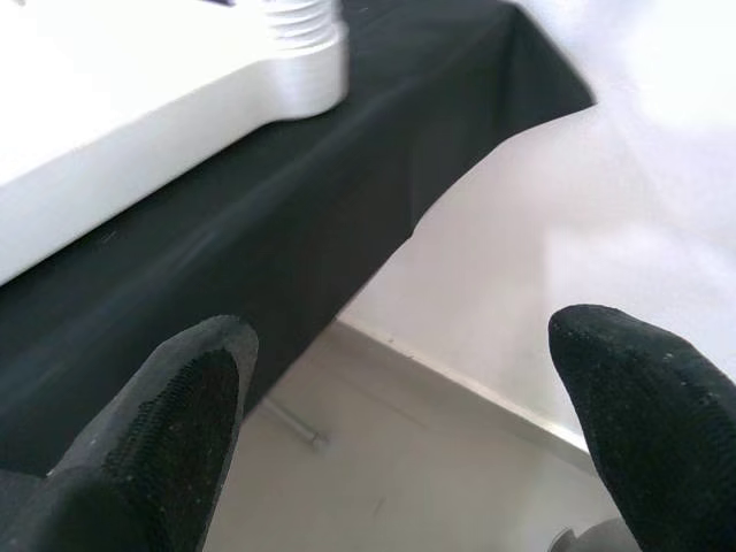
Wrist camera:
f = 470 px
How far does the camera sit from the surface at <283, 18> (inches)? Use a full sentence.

The surface at <283, 18> has a depth from the camera of 8.3 in.

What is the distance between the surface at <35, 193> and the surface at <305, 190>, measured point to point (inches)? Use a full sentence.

The distance separating the surface at <35, 193> and the surface at <305, 190> is roughly 4.5 in.

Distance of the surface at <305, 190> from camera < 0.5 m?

Yep.

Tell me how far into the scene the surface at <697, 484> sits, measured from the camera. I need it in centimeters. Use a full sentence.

From where the picture was taken, the surface at <697, 484> is about 6.3 cm away.

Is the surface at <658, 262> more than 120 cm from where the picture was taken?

Nope.

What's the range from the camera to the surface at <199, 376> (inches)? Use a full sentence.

The surface at <199, 376> has a depth from the camera of 3.0 in.

